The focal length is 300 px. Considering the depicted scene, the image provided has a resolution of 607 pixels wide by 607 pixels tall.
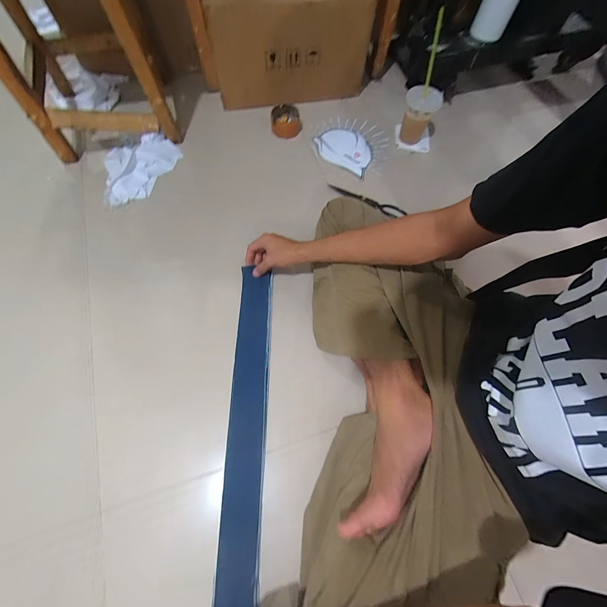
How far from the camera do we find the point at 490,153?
1.044 m

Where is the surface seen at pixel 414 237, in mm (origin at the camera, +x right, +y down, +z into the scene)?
(166, -98, 442)

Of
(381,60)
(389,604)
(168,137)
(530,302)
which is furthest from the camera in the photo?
(381,60)

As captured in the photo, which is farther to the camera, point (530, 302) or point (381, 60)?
point (381, 60)

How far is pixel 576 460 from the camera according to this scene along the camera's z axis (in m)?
0.275

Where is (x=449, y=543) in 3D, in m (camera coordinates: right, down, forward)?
(0.187, 0.308, 0.379)

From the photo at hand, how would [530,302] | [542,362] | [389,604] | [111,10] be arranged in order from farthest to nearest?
1. [111,10]
2. [530,302]
3. [389,604]
4. [542,362]

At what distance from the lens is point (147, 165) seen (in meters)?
0.783

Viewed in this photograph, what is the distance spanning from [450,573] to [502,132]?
1.229 metres

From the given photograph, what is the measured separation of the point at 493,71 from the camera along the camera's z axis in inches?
36.77

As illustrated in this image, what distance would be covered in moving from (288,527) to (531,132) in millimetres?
1376

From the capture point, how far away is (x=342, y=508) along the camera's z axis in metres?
0.439

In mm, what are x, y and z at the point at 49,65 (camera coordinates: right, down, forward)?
(-702, -659, 820)

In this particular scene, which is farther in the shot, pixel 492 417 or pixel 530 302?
pixel 530 302

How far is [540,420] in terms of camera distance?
309 millimetres

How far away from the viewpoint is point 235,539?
0.512 m

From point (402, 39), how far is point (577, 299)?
112.2 centimetres

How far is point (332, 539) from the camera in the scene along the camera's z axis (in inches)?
16.43

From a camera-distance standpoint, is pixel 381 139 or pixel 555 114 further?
pixel 555 114

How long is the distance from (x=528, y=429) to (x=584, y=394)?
6.4 centimetres

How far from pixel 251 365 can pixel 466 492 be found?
44.3 cm

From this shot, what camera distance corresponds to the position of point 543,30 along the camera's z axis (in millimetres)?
882

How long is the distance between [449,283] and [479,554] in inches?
15.32
